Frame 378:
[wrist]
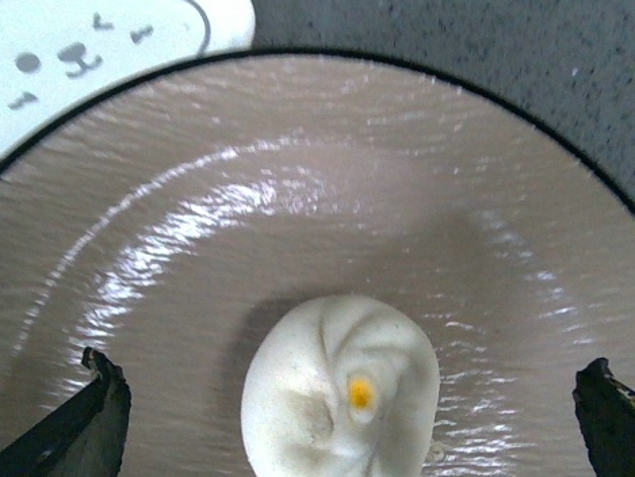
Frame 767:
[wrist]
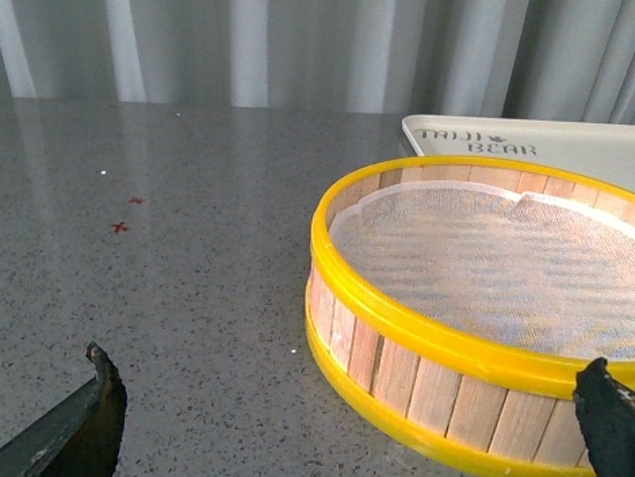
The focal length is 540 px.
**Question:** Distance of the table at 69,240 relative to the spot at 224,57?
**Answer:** About 39.4cm

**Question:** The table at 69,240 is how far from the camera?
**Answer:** About 38.6cm

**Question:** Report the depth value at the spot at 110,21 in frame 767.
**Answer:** About 65.8cm

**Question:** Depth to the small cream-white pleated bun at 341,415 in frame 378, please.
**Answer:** About 12.3cm

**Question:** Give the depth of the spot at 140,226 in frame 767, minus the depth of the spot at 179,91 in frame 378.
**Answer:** 25.1cm

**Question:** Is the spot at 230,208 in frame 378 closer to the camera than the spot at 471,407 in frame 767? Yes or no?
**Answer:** Yes

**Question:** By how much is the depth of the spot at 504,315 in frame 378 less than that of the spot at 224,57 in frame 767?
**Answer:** 53.9cm

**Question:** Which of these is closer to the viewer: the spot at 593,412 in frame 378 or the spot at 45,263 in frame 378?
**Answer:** The spot at 593,412 in frame 378

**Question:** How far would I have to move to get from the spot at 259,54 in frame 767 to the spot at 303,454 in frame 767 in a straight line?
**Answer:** About 55.3cm

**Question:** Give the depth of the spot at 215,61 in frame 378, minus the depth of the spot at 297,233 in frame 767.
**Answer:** -25.5cm

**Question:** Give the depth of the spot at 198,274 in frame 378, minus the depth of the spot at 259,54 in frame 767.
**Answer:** -52.3cm

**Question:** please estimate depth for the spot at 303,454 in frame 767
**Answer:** About 23.5cm

